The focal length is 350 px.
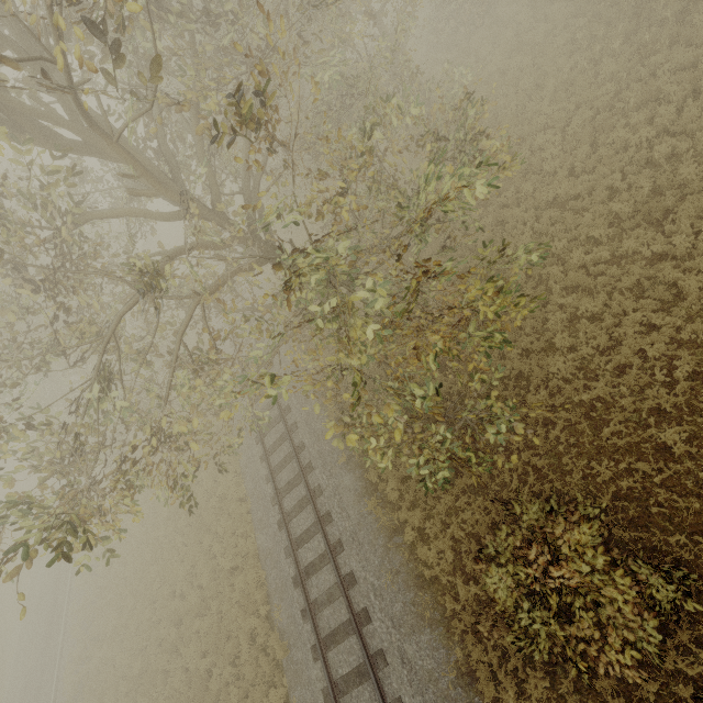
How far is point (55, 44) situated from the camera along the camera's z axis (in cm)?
440

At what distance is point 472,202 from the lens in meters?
7.77

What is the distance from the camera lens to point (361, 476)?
12.7 meters

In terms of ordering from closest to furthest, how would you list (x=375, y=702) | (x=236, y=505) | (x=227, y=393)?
(x=227, y=393) → (x=375, y=702) → (x=236, y=505)

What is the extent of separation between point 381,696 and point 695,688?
683 cm

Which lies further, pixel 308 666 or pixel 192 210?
pixel 308 666

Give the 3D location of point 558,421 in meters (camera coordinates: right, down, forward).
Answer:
(5.61, 1.89, 9.53)

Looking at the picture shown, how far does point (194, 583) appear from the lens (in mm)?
16188

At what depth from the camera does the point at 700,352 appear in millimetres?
8578

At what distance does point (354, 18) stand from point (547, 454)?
47.5 feet

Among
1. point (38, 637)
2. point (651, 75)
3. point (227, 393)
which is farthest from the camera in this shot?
point (38, 637)

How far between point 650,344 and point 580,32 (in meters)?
13.2

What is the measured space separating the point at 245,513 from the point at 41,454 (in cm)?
988

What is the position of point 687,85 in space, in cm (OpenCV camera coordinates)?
(1025, -813, 1073)

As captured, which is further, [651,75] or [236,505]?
[236,505]

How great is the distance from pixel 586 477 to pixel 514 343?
4.20 m

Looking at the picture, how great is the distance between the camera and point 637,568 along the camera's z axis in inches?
250

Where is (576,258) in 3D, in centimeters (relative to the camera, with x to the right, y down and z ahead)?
(696, -288, 1090)

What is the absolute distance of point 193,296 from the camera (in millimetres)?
7902

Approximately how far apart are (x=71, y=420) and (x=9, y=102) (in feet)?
63.4

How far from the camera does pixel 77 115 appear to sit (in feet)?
23.2

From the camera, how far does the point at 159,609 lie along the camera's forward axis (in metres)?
16.8

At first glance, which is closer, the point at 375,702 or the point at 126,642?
the point at 375,702
